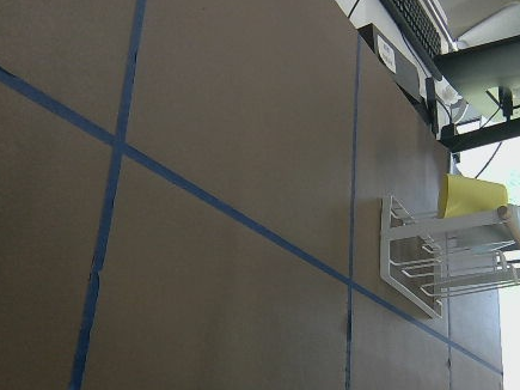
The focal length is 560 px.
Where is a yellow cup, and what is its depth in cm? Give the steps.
Pixel: (464, 194)
Opposite edges: (472, 178), (472, 212)
Size in pixels = 212 − 178 = 34 px
True size ≈ 4.9 cm
Distance = focal length × true size / size in pixels = 560 × 4.9 / 34 = 80.7 cm
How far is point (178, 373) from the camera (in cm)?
44.8
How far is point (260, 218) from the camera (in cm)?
57.1
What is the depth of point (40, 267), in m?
0.359
